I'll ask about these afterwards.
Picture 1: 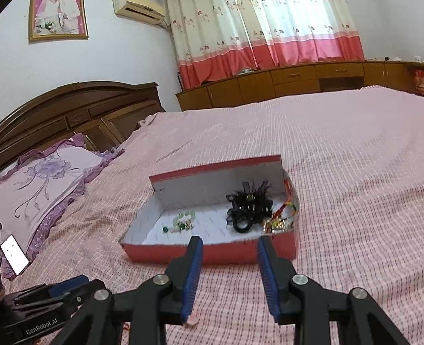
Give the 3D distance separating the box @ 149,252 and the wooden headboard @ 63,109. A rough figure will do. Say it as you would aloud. One thousand one hundred sixty-eight millimetres
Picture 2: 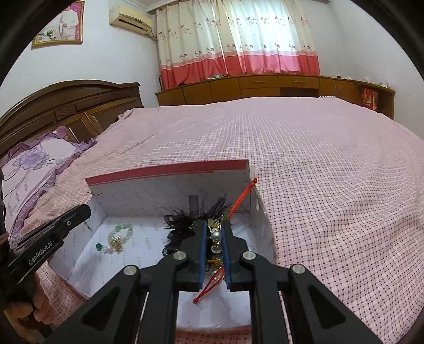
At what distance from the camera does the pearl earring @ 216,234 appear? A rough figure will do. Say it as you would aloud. One hundred twelve millimetres
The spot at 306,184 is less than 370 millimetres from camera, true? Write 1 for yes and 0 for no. 1
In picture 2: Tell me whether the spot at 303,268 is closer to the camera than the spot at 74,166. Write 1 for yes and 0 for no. 1
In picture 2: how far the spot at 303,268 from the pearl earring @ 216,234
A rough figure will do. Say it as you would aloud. Sixty-five millimetres
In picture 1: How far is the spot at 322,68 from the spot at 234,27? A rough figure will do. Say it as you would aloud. One thousand one hundred sixty-seven millimetres
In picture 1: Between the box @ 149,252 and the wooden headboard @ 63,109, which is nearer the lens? The box
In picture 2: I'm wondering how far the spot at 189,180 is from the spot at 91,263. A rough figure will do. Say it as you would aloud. One hundred ninety-seven millimetres
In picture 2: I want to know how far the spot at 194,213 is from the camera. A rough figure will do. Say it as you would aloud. One hundred eighty millimetres
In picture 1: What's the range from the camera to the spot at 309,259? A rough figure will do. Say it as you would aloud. Two hundred fourteen millimetres
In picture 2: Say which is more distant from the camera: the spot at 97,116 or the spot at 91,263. The spot at 97,116
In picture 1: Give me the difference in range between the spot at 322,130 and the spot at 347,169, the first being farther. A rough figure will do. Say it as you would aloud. Two hundred twenty-one millimetres
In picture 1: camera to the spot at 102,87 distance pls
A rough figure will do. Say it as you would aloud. One thousand two hundred forty-eight millimetres
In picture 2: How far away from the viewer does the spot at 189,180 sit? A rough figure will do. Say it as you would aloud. One hundred ninety-six millimetres
